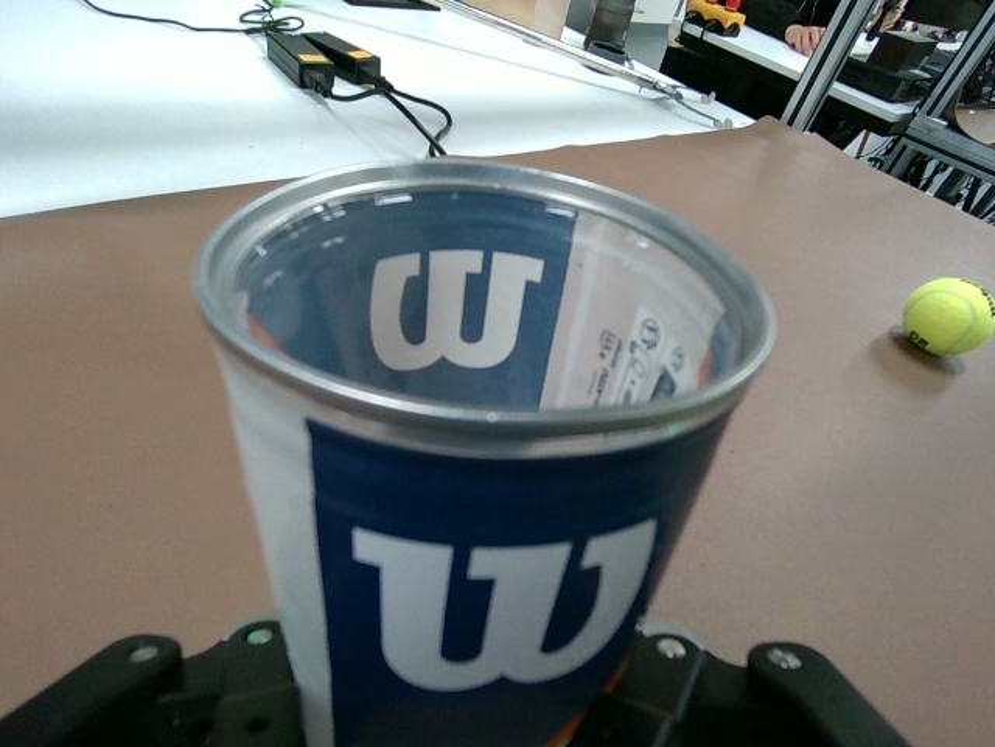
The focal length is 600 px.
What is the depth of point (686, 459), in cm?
7.7
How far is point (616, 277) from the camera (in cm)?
13.0
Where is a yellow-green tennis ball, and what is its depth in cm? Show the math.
Location: (949, 315)
Edges: (949, 277), (949, 352)
Size in pixels = 352 - 277 = 75 px
Real size: about 6.5 cm
Depth = focal length * real size / size in pixels = 600 * 6.5 / 75 = 52.0 cm
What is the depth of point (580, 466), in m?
0.07
